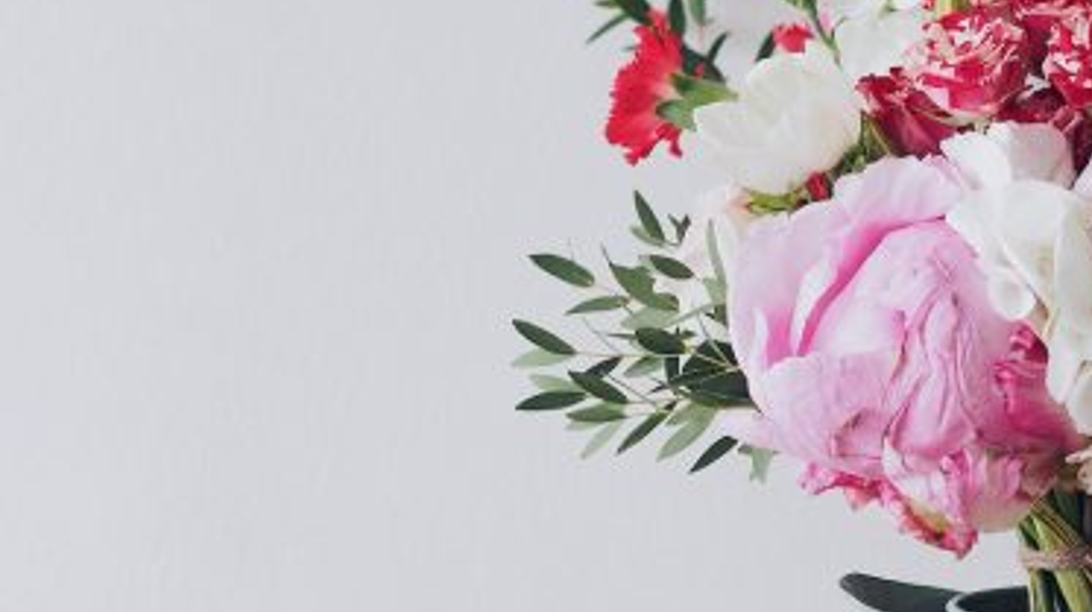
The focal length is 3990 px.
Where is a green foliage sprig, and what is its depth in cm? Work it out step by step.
Position in the image: (642, 349)
Opposite edges: (572, 256), (701, 469)
Size in the image = sqrt((701 - 572)**2 + (469 - 256)**2) = 249 px
Real size ~ 9.0 cm
Distance = focal length * real size / size in the image = 3990 * 9.0 / 249 = 144.2 cm
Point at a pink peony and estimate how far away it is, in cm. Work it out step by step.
Position in the image: (894, 358)
Opposite edges: (803, 209), (1002, 528)
Size in the image = sqrt((1002 - 803)**2 + (528 - 209)**2) = 376 px
Real size ~ 12.2 cm
Distance = focal length * real size / size in the image = 3990 * 12.2 / 376 = 129.5 cm
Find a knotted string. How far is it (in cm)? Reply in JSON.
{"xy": [1087, 554], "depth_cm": 135.4}
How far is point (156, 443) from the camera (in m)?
1.809
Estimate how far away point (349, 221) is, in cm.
179.6
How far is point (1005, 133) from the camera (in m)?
1.293
